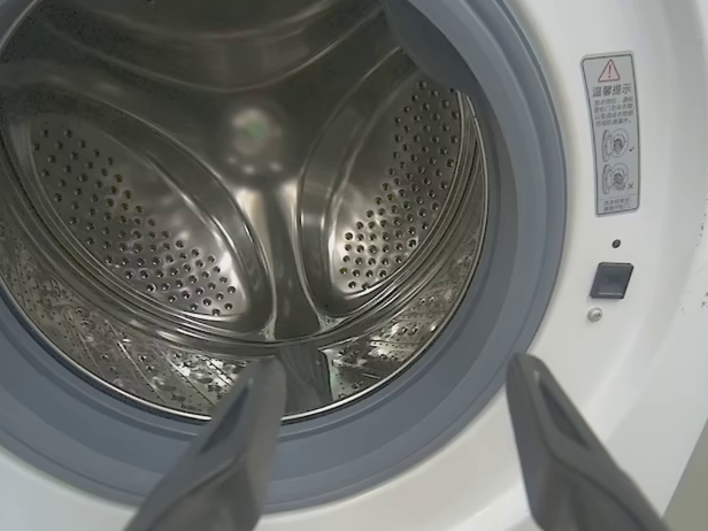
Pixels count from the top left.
(1) checking depth order, the point at (x=33, y=418) or the drum at (x=232, y=169) nearer the camera?
A: the point at (x=33, y=418) B: the drum at (x=232, y=169)
Solution: A: the point at (x=33, y=418)
(2) Check which of the point at (x=181, y=301) and the point at (x=52, y=68) is farther from the camera.
A: the point at (x=52, y=68) B: the point at (x=181, y=301)
Solution: B: the point at (x=181, y=301)
(3) ok so the point at (x=677, y=263) and the point at (x=367, y=86), which one is further away from the camera in this shot
A: the point at (x=677, y=263) B: the point at (x=367, y=86)
Solution: B: the point at (x=367, y=86)
(4) I'd like to know which is nearer the camera: the point at (x=122, y=255) or the point at (x=616, y=47).
A: the point at (x=616, y=47) B: the point at (x=122, y=255)
Solution: A: the point at (x=616, y=47)
(5) How far would I have to move to get from the point at (x=616, y=47) to the drum at (x=232, y=169) in a straight line?
A: 87.2cm B: 324.6cm C: 168.3cm D: 45.2cm
Solution: D: 45.2cm
